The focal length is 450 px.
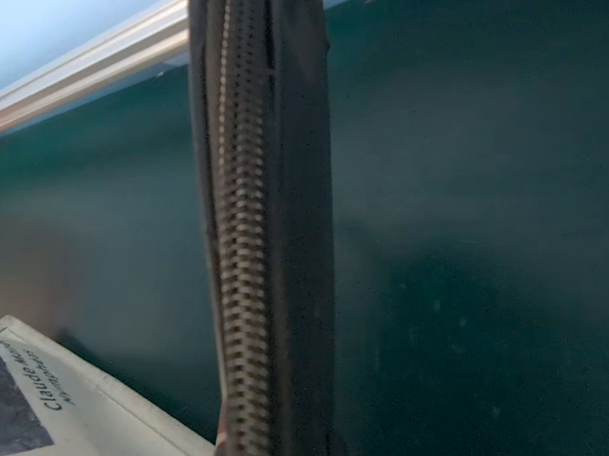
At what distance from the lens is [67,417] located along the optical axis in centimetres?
26.7

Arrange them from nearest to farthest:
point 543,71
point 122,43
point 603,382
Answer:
point 603,382
point 543,71
point 122,43

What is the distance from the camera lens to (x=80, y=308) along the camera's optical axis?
430 millimetres

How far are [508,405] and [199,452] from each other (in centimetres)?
18.2

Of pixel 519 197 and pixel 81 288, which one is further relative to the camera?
pixel 81 288

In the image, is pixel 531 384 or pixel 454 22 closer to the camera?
pixel 531 384

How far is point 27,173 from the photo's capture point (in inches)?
23.18

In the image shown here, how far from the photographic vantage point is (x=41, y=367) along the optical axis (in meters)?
0.311

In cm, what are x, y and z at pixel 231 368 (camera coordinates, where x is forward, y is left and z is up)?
(6.8, 1.1, -2.0)

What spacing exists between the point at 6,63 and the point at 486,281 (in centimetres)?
57.8

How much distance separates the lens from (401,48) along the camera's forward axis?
312 mm

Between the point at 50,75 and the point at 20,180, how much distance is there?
20.0 centimetres

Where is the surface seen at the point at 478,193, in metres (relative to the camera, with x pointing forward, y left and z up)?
(0.258, -0.093, 0.018)

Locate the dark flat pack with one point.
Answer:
(253, 252)

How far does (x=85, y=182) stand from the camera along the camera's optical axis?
0.495 m

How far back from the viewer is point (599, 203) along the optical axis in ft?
0.750

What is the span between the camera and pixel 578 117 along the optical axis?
0.797 ft

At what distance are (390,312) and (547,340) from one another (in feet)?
0.247
